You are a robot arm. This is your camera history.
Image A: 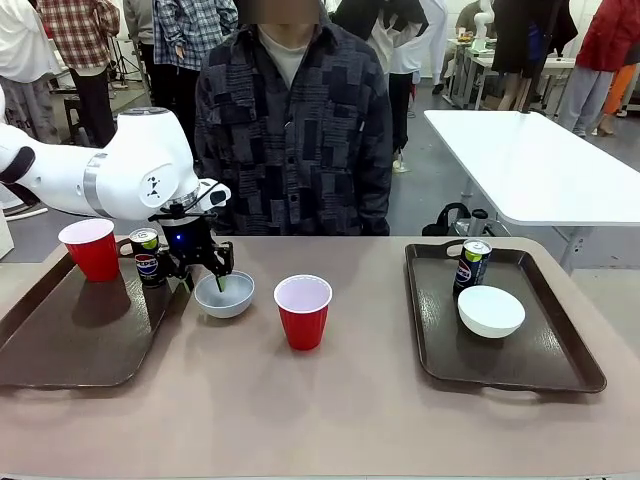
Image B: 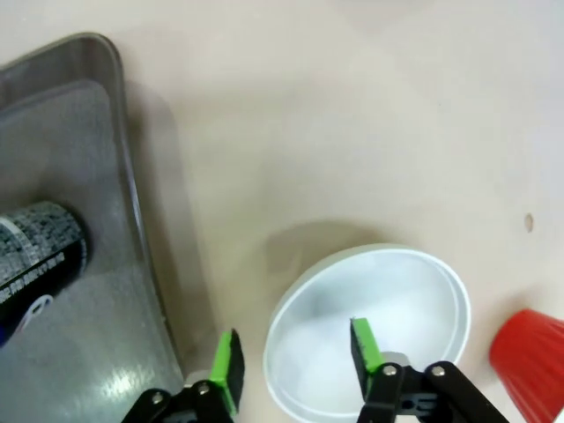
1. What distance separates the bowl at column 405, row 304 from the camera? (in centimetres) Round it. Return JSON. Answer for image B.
{"estimate_cm": 18}
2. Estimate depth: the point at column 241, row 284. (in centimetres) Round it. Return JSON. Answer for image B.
{"estimate_cm": 18}
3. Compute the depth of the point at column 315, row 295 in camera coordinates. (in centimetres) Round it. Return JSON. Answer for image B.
{"estimate_cm": 17}
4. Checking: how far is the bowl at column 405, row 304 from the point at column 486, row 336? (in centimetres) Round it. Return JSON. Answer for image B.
{"estimate_cm": 14}
